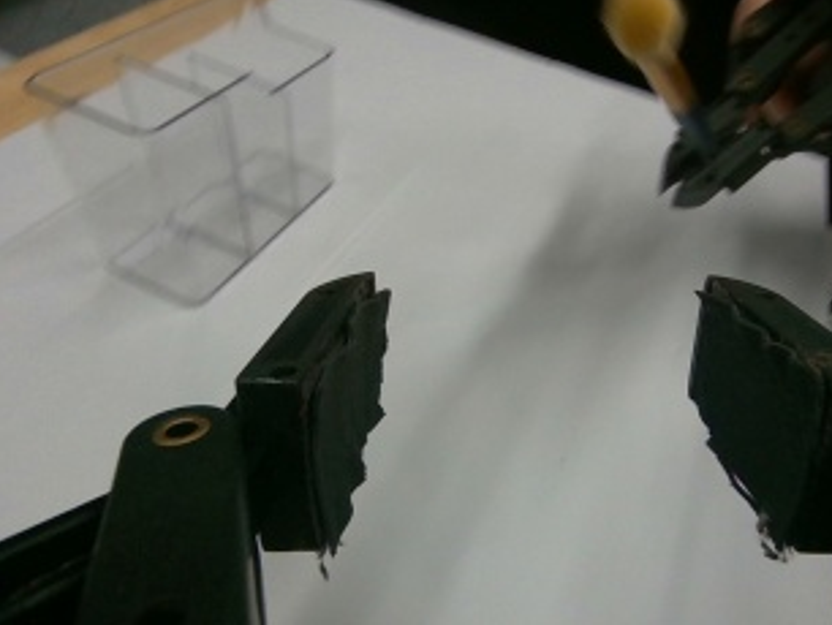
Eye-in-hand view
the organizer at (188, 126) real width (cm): 13.1
